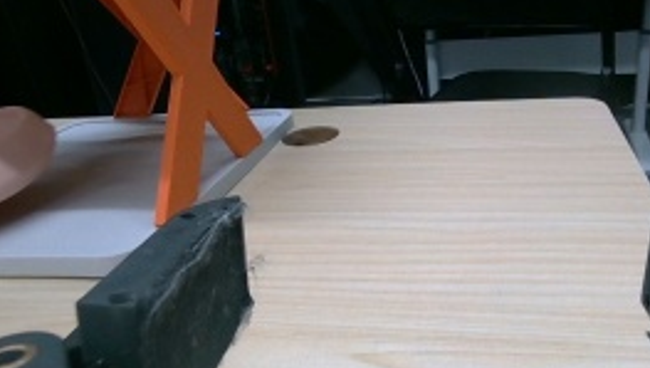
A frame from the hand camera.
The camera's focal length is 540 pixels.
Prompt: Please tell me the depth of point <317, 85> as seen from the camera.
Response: 227.1 cm.

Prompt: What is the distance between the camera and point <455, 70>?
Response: 197.9 cm.

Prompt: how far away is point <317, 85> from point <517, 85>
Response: 118.4 cm.

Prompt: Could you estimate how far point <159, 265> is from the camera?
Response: 7.6 cm.

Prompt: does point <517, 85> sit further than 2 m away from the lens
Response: No.

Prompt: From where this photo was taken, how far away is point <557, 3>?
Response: 90.2 cm.

